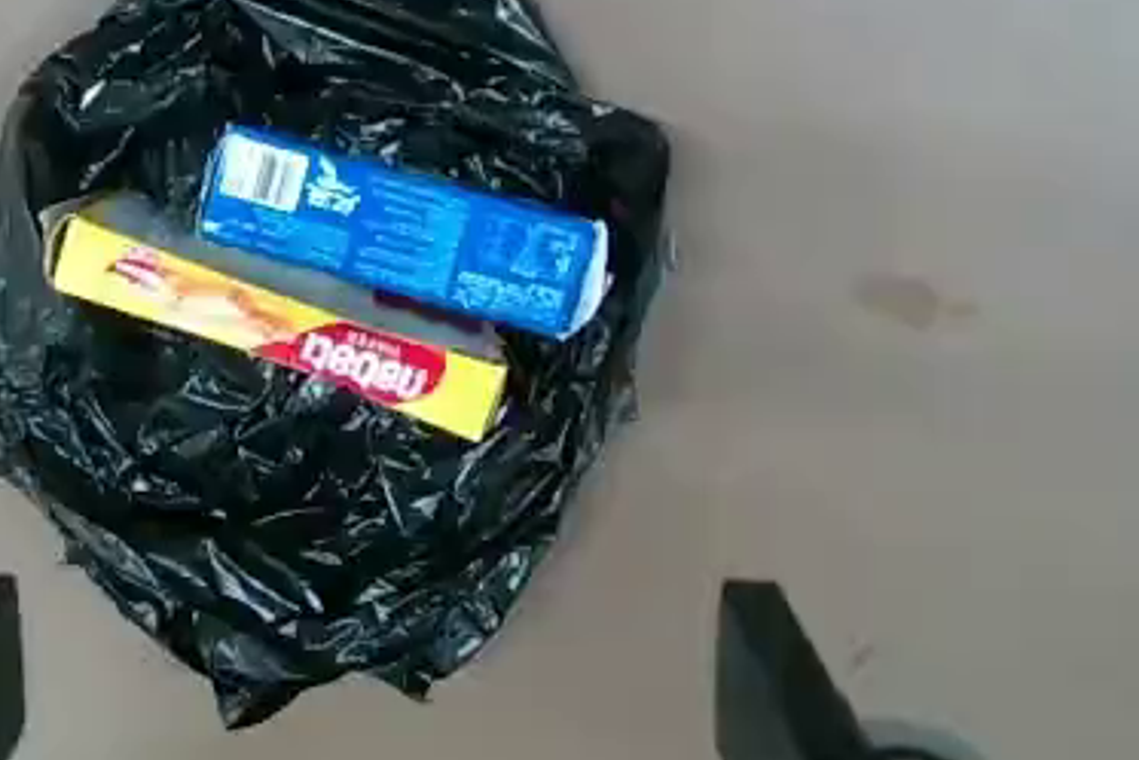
**Question:** If the photo were rotated 180 degrees, which side would the black bag near (300, 535) end up on, left or right?
1: left
2: right
**Answer:** 2

**Question:** To fill a windowsill from end to end, which would you need a smaller number of, the blue pack or the black bag near (300, 535)?
1: the black bag
2: the blue pack
**Answer:** 1

**Question:** Which direction, right or left, would a camera pan that heads toward the black bag near (300, 535)?
1: right
2: left
**Answer:** 2

